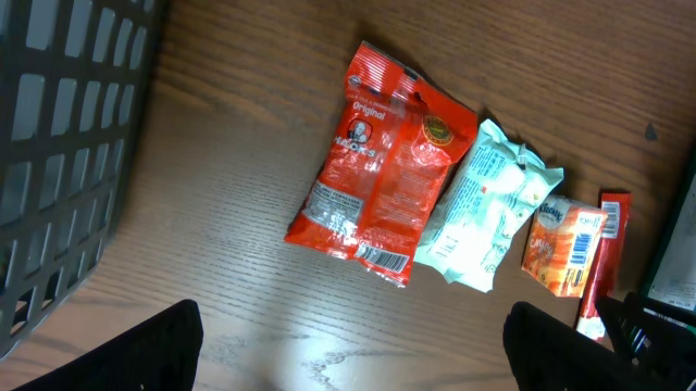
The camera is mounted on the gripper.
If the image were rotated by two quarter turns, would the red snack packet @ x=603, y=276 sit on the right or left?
Left.
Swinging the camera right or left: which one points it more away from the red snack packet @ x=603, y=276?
Left.
